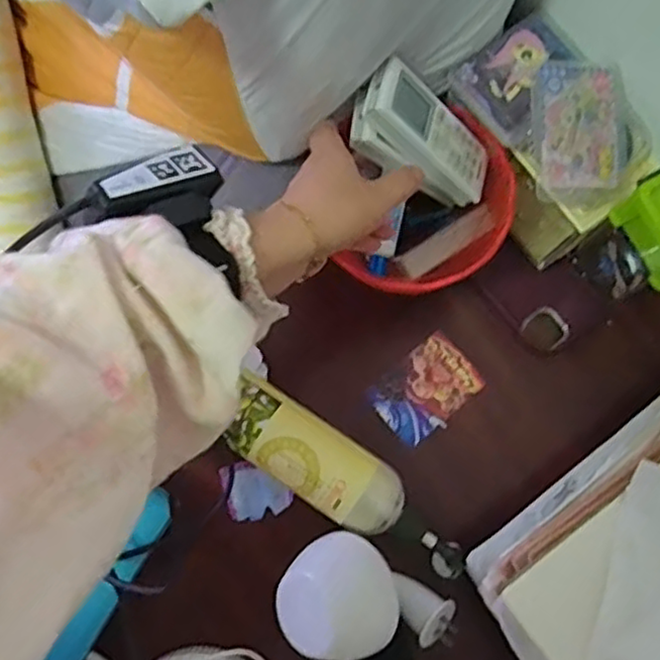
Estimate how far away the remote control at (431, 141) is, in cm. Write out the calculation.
Edge pixels: (370, 79), (480, 200)
Real size across the line of sight ≈ 12.0 cm
Apparent size = √((480 − 370)² + (200 − 79)²) = 164 px
Focal length ≈ 680 px
Depth = focal length × real size / apparent size = 680 × 12.0 / 164 = 49.8 cm
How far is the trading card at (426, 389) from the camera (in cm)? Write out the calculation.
Edge pixels: (388, 428), (465, 356)
Real size across the line of sight ≈ 9.0 cm
Apparent size = √((465 − 388)² + (428 − 356)²) = 105 px
Depth = focal length × real size / apparent size = 680 × 9.0 / 105 = 58.3 cm
